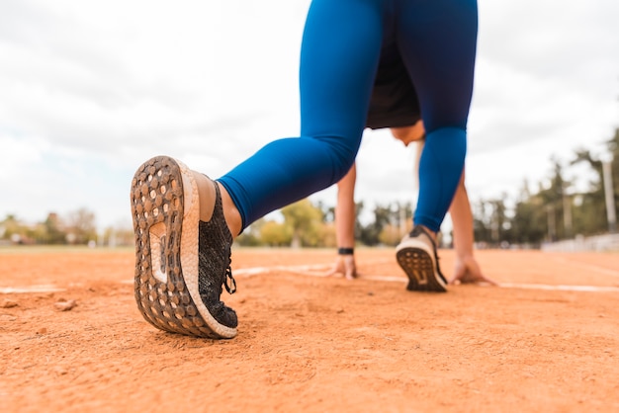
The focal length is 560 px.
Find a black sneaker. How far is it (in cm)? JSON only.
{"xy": [180, 253], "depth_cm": 71.5}
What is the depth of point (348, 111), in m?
0.920
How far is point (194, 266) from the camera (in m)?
0.724
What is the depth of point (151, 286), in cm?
72.1
